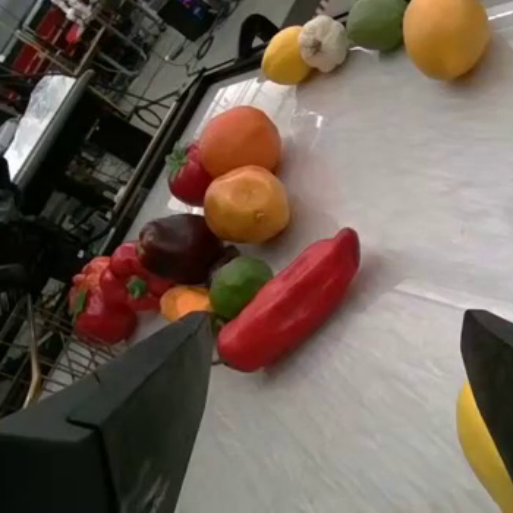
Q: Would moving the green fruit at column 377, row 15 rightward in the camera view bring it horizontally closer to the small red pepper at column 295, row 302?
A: no
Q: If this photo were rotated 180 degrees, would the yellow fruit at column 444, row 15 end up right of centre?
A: no
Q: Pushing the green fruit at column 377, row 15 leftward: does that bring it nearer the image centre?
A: yes
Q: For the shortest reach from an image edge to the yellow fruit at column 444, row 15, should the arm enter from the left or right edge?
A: right
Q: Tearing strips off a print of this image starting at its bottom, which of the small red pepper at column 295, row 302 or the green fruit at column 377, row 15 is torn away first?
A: the small red pepper
